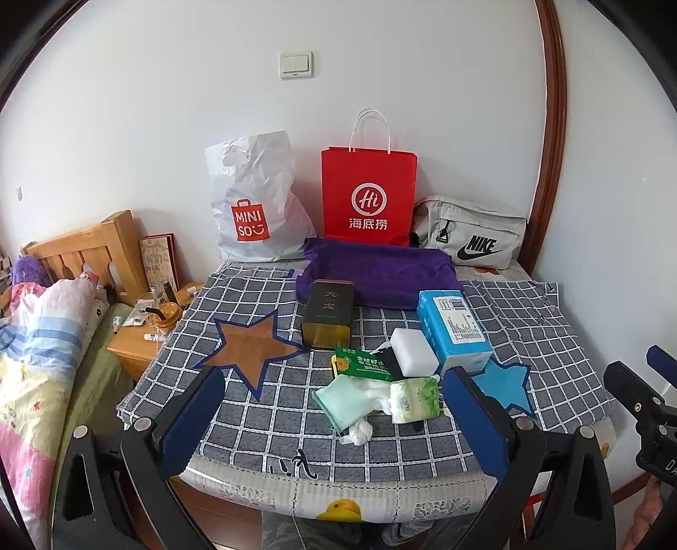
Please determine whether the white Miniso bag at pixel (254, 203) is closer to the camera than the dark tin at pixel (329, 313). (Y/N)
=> N.
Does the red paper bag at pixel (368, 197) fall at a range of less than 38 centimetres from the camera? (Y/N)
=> N.
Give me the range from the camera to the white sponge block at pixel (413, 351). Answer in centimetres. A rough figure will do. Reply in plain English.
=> From where the picture was taken, the white sponge block at pixel (413, 351) is about 36 centimetres away.
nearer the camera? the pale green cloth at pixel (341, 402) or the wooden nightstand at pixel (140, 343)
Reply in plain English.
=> Of the wooden nightstand at pixel (140, 343) and the pale green cloth at pixel (341, 402), the one nearer the lens is the pale green cloth.
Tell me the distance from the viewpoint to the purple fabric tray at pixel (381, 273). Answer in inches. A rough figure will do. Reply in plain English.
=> In camera coordinates, the purple fabric tray at pixel (381, 273) has a depth of 24 inches.
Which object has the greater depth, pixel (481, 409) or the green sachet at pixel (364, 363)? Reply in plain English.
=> Measured from the camera, the farther of pixel (481, 409) and the green sachet at pixel (364, 363) is the green sachet at pixel (364, 363).
